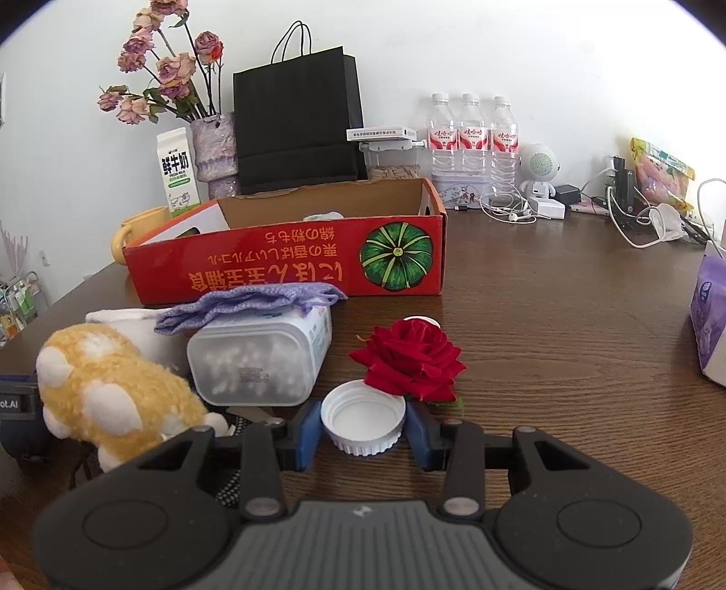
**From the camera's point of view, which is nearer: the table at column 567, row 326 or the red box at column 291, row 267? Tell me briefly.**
The table is the nearer one.

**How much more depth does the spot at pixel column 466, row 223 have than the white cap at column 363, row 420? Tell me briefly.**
342 millimetres.

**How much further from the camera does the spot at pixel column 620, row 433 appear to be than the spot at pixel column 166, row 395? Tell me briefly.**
24 millimetres farther.

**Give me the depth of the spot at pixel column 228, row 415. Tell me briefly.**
It's roughly 161 millimetres from the lens.

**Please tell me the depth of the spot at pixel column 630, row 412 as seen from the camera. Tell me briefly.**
Roughly 151 millimetres.

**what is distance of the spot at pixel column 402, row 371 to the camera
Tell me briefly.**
The depth is 154 millimetres.

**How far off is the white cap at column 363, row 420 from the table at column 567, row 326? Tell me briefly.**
About 189 millimetres apart.

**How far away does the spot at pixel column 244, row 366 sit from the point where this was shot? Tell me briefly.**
I'd say 153 millimetres.

